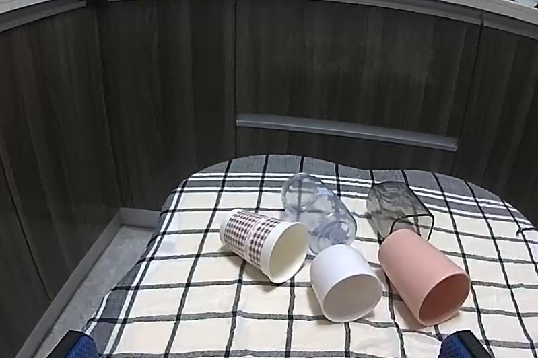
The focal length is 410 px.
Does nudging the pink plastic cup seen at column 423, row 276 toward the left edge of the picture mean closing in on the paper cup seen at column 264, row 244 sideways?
yes
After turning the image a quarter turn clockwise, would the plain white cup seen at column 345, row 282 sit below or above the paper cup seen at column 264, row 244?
below
